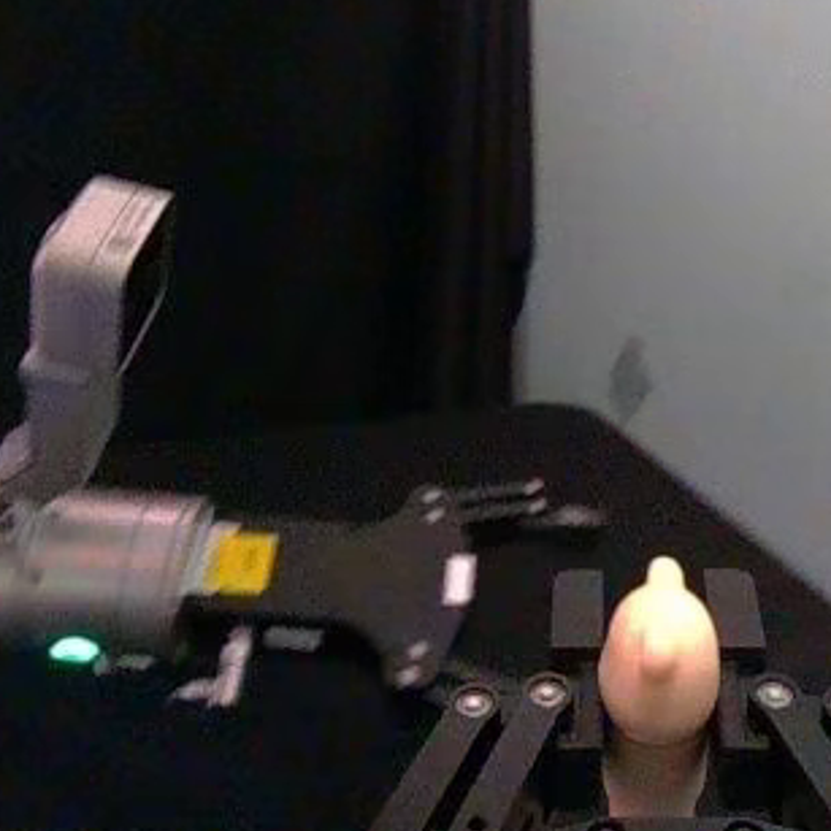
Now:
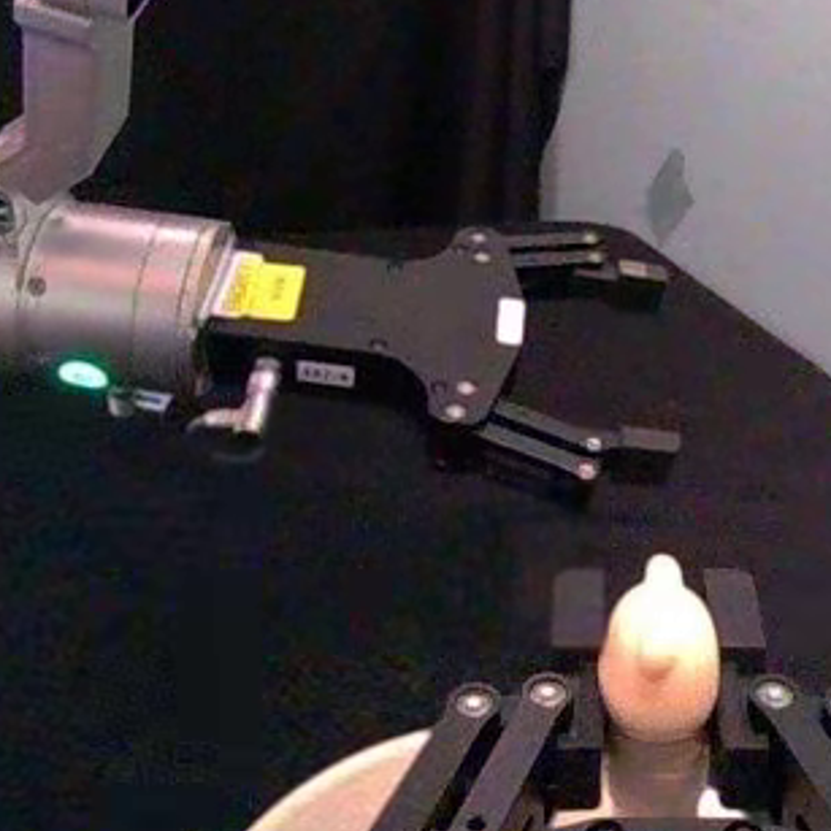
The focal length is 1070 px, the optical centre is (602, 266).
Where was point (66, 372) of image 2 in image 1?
[58, 649]
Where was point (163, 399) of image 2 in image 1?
[147, 661]
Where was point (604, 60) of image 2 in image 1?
[567, 248]
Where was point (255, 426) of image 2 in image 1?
[229, 699]
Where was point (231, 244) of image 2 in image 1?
[210, 517]
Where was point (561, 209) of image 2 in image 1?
[531, 385]
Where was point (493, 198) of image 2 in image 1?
[467, 376]
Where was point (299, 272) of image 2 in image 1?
[270, 541]
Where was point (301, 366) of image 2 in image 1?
[271, 632]
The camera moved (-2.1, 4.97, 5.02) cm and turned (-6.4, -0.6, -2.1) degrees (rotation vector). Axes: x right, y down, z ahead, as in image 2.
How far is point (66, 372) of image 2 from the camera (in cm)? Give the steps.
Match in image 1: (58, 649)
Lens distortion: small
Without the rotation = (58, 649) rotated by (6.4, 0.6, 2.1) degrees = (78, 498)
Parallax in y = 498 − 372 = 126 px
Pixels from centre = 498 − 266 = 232 px
Depth = (focal length × move down − pixels from centre × move ahead) ÷ parallax = (1070 × 4.97 − 232 × 5.02) ÷ 126 = (5317.9 − 1164.64) ÷ 126 = 4153.26 ÷ 126 = 33.0 cm
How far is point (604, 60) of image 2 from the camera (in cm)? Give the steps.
Match in image 1: (567, 248)
Lens distortion: small
Without the rotation = (567, 248) rotated by (6.4, 0.6, 2.1) degrees = (581, 127)
Parallax in y = 127 − 60 = 67 px
Pixels from centre = 127 − 266 = -139 px
Depth = (focal length × move down − pixels from centre × move ahead) ÷ parallax = (1070 × 4.97 − (-139) × 5.02) ÷ 67 = (5317.9 − (-697.78)) ÷ 67 = 6015.68 ÷ 67 = 89.8 cm
